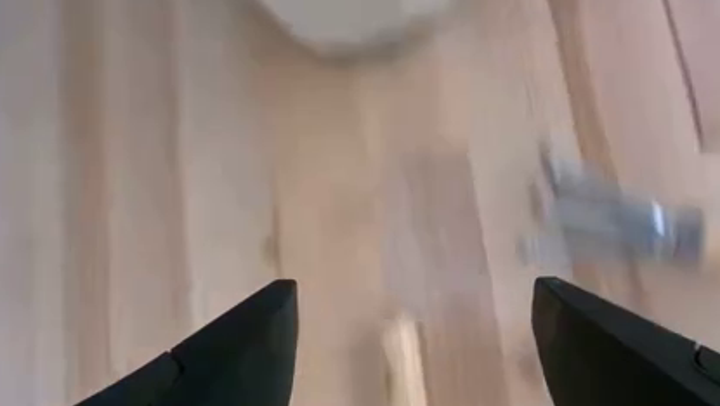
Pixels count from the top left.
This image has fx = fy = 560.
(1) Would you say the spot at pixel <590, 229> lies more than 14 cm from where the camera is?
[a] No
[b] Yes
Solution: b
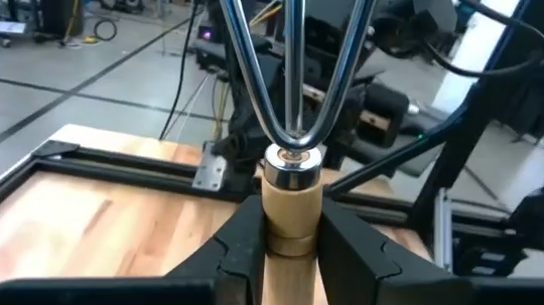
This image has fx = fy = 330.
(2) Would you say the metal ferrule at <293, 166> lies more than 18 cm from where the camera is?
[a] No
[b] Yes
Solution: a
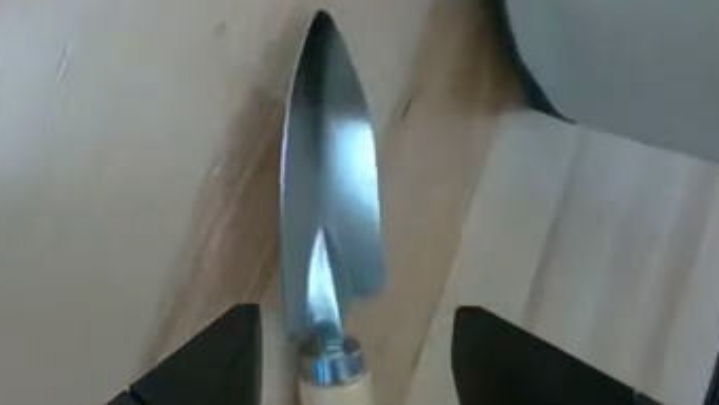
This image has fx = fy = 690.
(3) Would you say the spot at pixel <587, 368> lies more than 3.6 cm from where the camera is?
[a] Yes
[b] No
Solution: a
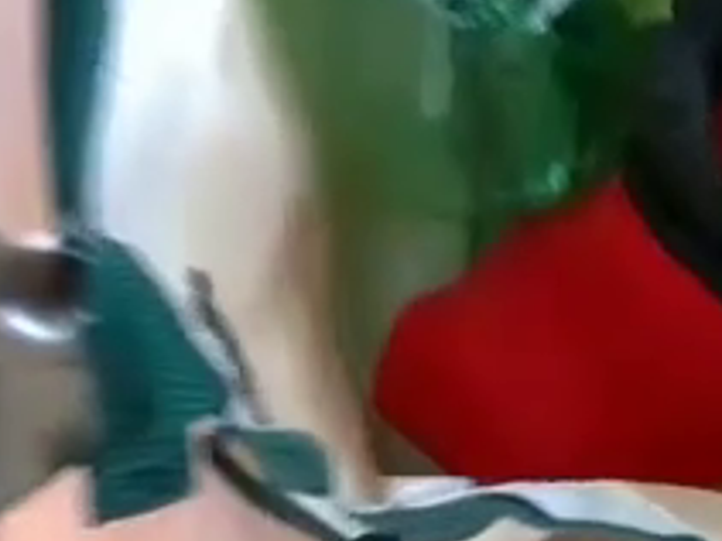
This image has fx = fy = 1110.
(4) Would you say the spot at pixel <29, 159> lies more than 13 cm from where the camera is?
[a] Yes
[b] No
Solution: a
